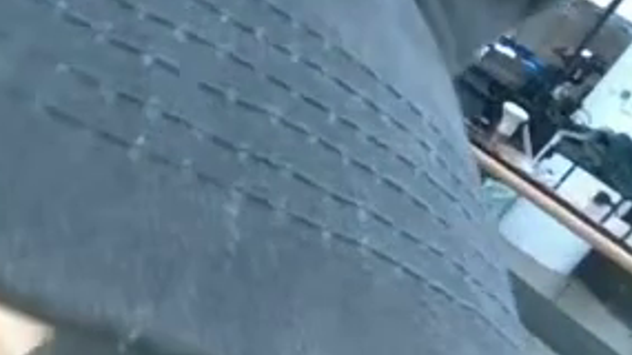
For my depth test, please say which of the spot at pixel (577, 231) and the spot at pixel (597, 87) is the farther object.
spot at pixel (597, 87)
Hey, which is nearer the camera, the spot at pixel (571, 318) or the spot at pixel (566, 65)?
spot at pixel (571, 318)
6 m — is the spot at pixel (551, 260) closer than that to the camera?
yes
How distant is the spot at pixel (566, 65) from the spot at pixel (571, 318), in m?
2.25
